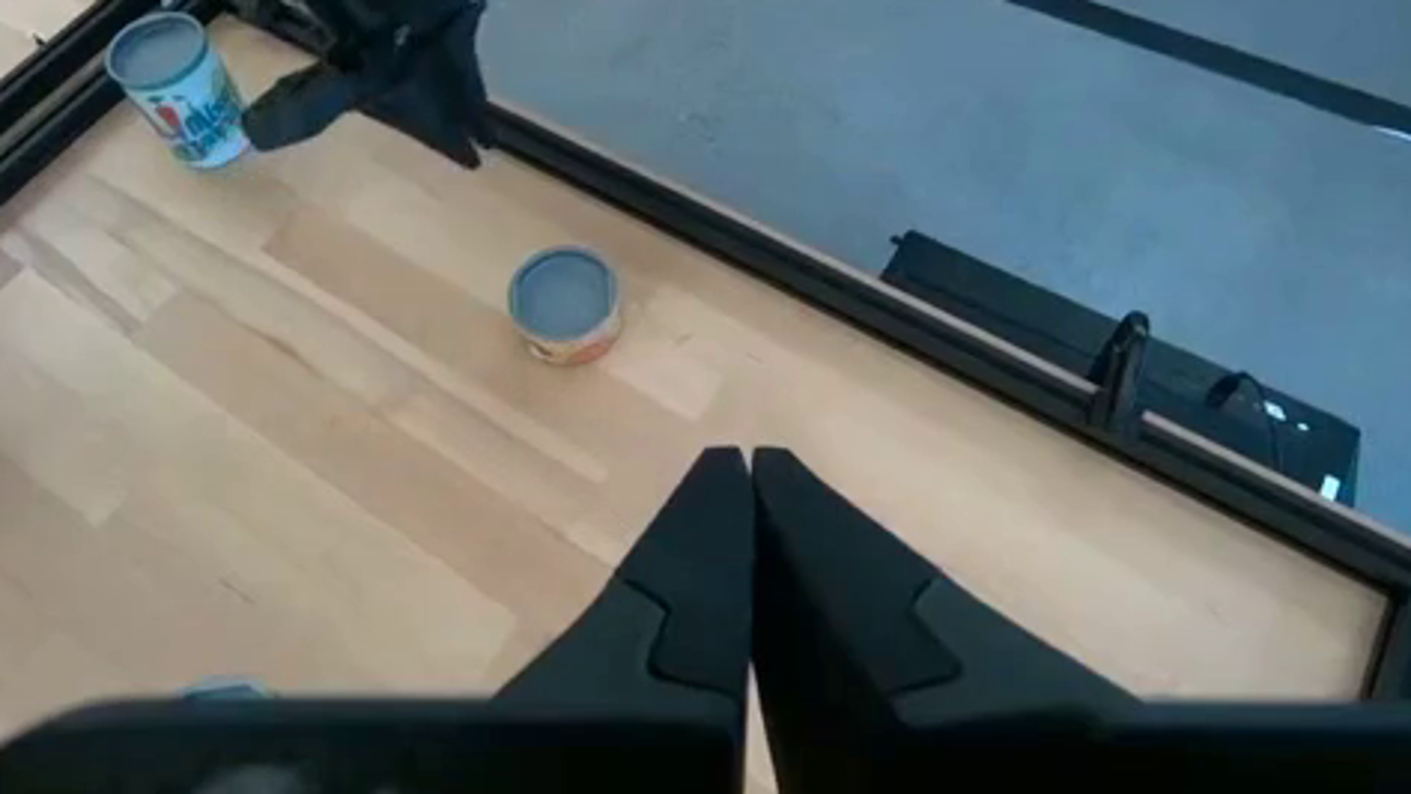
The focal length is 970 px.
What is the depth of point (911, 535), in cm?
51.2
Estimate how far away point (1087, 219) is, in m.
1.590
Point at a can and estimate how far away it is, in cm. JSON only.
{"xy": [168, 73], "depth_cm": 62.5}
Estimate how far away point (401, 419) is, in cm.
56.9
